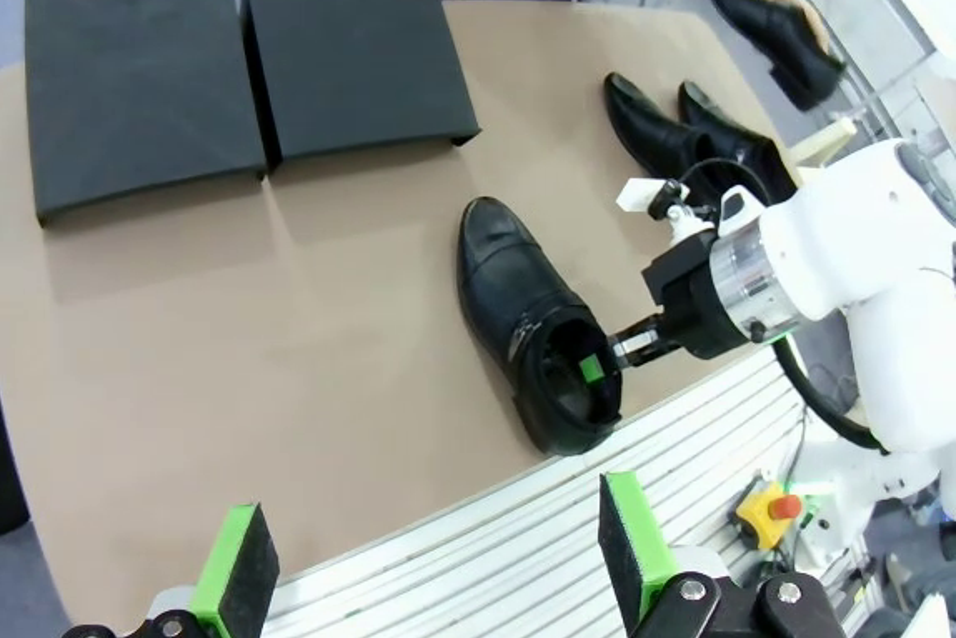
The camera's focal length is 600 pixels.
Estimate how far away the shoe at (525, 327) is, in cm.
56.0
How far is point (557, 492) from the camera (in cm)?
72.7
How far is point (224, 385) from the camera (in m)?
0.506
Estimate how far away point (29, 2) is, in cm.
42.5
